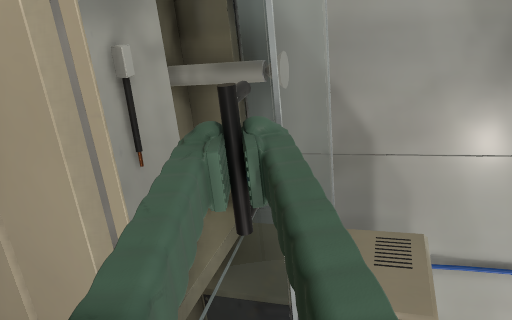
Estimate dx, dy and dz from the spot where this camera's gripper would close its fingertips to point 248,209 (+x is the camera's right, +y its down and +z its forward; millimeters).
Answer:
(7, 30, -2)

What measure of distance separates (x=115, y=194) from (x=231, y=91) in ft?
0.430

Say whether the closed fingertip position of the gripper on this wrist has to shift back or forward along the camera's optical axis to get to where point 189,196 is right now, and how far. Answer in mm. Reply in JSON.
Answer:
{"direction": "back", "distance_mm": 70}

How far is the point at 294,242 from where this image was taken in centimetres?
12.2

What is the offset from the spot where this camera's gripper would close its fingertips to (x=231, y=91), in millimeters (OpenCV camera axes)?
(-1, -32, -26)

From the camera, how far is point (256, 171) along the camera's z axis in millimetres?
199

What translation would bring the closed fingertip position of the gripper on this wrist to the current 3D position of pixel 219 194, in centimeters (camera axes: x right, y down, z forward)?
(-0.7, 1.9, -3.1)

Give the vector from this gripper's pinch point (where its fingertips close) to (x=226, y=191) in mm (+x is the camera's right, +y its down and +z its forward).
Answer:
(-4, 18, -25)

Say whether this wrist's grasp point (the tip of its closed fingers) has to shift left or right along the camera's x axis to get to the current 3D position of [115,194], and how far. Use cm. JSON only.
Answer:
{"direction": "left", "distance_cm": 8.7}

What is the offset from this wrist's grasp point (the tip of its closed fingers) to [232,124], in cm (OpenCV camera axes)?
(-0.1, -1.6, -2.1)

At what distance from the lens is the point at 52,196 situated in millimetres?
302

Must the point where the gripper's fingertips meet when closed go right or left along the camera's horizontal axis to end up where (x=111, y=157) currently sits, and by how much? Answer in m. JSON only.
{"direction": "left", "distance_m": 0.086}

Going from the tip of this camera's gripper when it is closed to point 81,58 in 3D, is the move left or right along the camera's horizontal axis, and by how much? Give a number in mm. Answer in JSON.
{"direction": "left", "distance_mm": 97}

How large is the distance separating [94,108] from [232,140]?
107mm

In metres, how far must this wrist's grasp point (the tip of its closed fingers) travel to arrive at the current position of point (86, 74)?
0.111

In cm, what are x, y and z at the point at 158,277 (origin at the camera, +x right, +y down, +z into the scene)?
(-2.7, 3.2, 11.3)

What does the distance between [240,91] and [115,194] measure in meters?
0.127

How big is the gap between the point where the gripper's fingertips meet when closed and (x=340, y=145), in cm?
65.4

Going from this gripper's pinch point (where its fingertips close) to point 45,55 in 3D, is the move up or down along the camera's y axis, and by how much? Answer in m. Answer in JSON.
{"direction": "up", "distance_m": 0.066}

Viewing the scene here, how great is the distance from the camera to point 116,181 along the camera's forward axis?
283 mm
